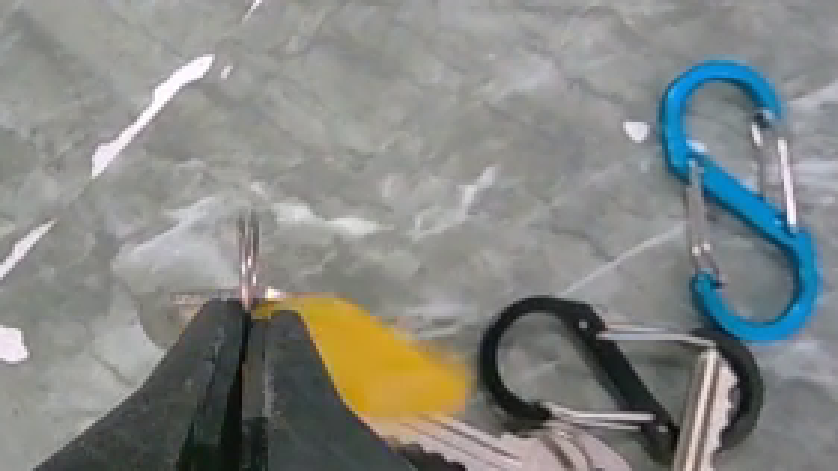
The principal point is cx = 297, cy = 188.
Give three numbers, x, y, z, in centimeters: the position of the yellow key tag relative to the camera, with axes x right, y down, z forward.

(1.6, 3.3, 20.7)

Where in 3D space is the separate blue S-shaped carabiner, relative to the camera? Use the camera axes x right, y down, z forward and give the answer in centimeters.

(7.4, -0.1, 21.1)

